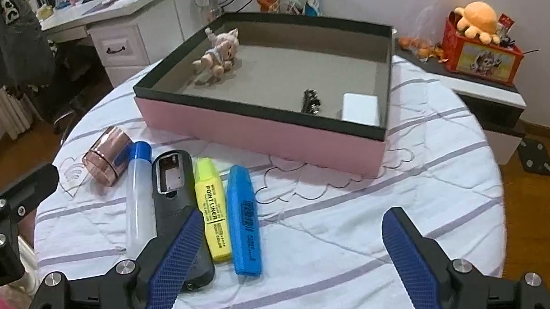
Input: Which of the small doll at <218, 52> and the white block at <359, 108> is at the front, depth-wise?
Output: The white block is closer.
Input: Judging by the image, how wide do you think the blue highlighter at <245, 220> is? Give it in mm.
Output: 24 mm wide.
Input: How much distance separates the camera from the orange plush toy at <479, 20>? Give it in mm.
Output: Depth: 791 mm.
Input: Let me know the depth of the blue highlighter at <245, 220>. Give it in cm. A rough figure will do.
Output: Roughly 21 cm.
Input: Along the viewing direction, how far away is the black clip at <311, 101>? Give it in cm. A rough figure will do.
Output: It's roughly 31 cm from the lens.
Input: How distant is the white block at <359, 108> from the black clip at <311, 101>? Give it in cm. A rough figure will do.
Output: Around 6 cm, point to point.
